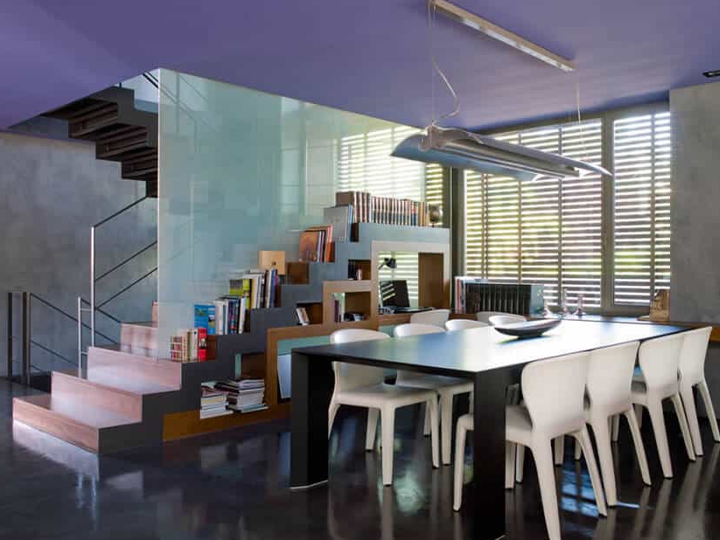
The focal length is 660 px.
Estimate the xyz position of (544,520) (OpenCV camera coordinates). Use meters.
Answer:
(0.88, 1.20, 3.17)

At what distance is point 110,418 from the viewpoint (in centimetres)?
462

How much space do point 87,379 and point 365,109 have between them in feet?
11.3

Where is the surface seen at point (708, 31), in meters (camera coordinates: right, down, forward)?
(2.22, -1.52, 4.24)

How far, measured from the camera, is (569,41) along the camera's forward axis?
4361mm

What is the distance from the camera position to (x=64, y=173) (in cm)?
783

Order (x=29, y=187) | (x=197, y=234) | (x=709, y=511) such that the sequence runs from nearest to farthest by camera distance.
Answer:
(x=709, y=511), (x=197, y=234), (x=29, y=187)

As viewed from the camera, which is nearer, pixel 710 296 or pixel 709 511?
pixel 709 511

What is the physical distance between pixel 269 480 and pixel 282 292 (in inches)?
76.5

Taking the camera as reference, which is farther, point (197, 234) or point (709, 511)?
point (197, 234)

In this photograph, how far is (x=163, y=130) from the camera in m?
4.91

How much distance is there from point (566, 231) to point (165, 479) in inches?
180

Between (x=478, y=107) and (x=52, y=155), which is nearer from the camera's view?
(x=478, y=107)

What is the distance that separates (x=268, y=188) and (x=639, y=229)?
344 centimetres

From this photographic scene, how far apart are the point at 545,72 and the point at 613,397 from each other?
2699 mm

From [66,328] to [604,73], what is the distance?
6.45m

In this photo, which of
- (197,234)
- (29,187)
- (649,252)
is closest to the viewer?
(197,234)

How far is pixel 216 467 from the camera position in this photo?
13.2ft

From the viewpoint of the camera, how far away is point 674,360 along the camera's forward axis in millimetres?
4026

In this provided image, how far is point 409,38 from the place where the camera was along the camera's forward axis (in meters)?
4.31

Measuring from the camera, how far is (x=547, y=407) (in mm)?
2999

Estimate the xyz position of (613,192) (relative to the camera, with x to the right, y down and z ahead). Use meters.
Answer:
(2.42, -0.74, 6.34)

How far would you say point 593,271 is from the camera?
6469mm
